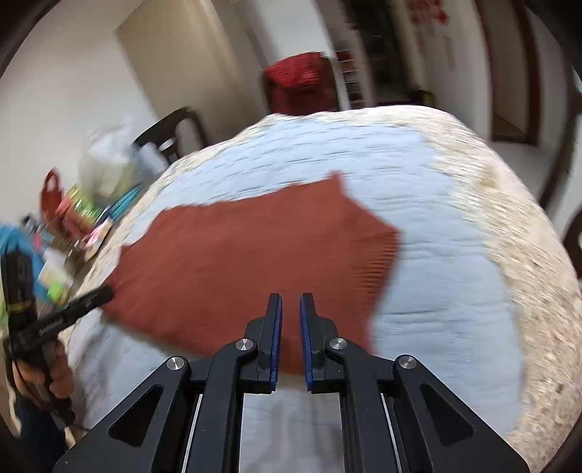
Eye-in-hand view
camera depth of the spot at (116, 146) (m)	0.652
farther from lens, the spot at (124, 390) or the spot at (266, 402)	spot at (124, 390)
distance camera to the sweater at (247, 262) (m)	0.195
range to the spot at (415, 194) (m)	0.198
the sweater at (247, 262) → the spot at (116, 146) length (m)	0.918
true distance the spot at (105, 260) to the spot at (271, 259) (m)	0.431
